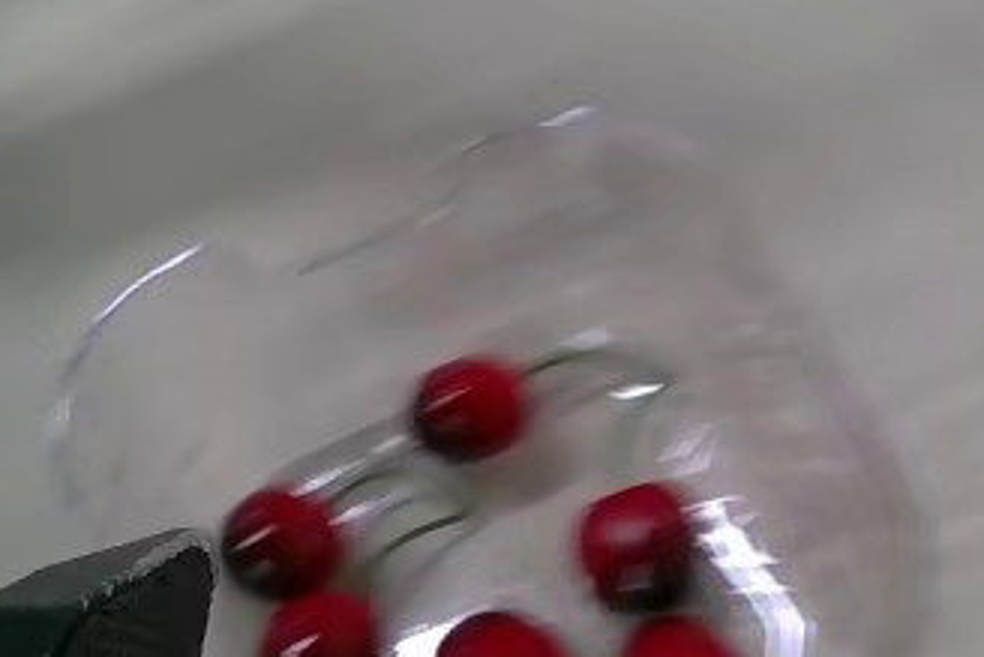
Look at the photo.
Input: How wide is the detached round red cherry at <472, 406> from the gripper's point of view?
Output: 2.9 cm
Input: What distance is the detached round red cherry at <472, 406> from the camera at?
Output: 29.4 cm
